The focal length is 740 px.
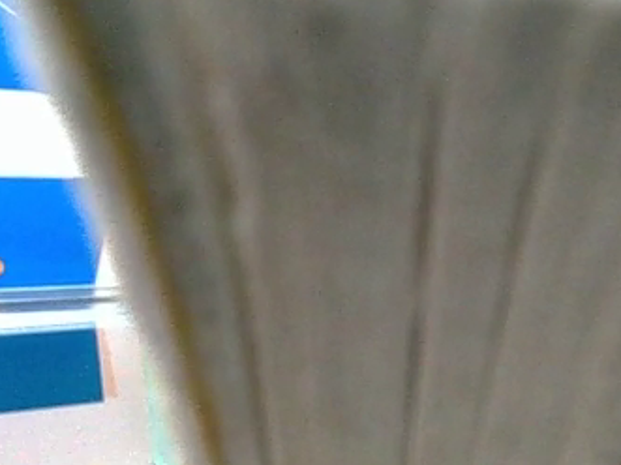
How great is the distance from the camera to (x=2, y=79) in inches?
23.75

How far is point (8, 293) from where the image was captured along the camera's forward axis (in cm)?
91.7

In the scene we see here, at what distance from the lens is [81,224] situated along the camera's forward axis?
2.670 feet

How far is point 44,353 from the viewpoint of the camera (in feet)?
3.018

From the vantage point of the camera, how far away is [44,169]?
28.23 inches

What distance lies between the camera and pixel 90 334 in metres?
0.947

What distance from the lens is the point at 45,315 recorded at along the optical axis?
0.927 metres

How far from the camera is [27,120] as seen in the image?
2.136 feet

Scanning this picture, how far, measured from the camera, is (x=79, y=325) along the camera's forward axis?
0.936m
